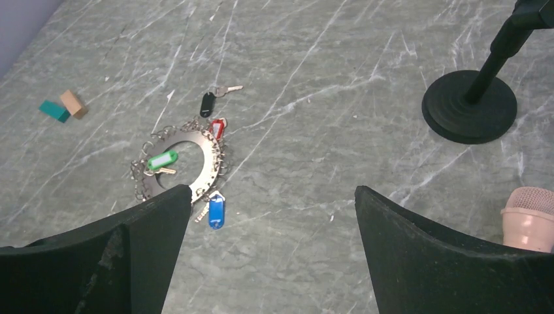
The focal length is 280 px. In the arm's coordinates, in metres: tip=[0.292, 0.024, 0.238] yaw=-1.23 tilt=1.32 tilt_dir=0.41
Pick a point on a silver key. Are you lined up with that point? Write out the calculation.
Silver key: pixel (222, 91)
Going straight down, the gripper lands at: (321, 248)
Error right in the picture ≈ -0.159 m
Error up in the picture ≈ 0.267 m
Picture right, in the arm's axes = (cos(yaw), sin(yaw)) = (cos(-1.23), sin(-1.23)) = (0.334, -0.942)
Picture up, in the arm's axes = (-sin(yaw), cos(yaw)) = (0.942, 0.334)
Move = error right * picture right + error up * picture up = -0.159 * (0.334, -0.942) + 0.267 * (0.942, 0.334) = (0.198, 0.239) m
Target = tip + move = (0.292, 0.024) + (0.198, 0.239) = (0.490, 0.263) m
Distance to move = sqrt(0.198^2 + 0.239^2) = 0.310 m
Lined up (within 0.02 m)? 0.310 >= 0.02, so no
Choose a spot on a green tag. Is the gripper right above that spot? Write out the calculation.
Green tag: pixel (164, 159)
Going straight down, the gripper lands at: (321, 248)
Error right in the picture ≈ -0.245 m
Error up in the picture ≈ 0.142 m
Picture right, in the arm's axes = (cos(yaw), sin(yaw)) = (cos(-1.23), sin(-1.23)) = (0.334, -0.942)
Picture up, in the arm's axes = (-sin(yaw), cos(yaw)) = (0.942, 0.334)
Move = error right * picture right + error up * picture up = -0.245 * (0.334, -0.942) + 0.142 * (0.942, 0.334) = (0.052, 0.278) m
Target = tip + move = (0.292, 0.024) + (0.052, 0.278) = (0.344, 0.302) m
Distance to move = sqrt(0.052^2 + 0.278^2) = 0.283 m
Lined up (within 0.02 m)? 0.283 >= 0.02, so no
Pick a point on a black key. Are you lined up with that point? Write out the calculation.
Black key: pixel (208, 101)
Going straight down, the gripper lands at: (321, 248)
Error right in the picture ≈ -0.181 m
Error up in the picture ≈ 0.248 m
Picture right, in the arm's axes = (cos(yaw), sin(yaw)) = (cos(-1.23), sin(-1.23)) = (0.334, -0.942)
Picture up, in the arm's axes = (-sin(yaw), cos(yaw)) = (0.942, 0.334)
Move = error right * picture right + error up * picture up = -0.181 * (0.334, -0.942) + 0.248 * (0.942, 0.334) = (0.173, 0.253) m
Target = tip + move = (0.292, 0.024) + (0.173, 0.253) = (0.465, 0.277) m
Distance to move = sqrt(0.173^2 + 0.253^2) = 0.306 m
Lined up (within 0.02 m)? 0.306 >= 0.02, so no
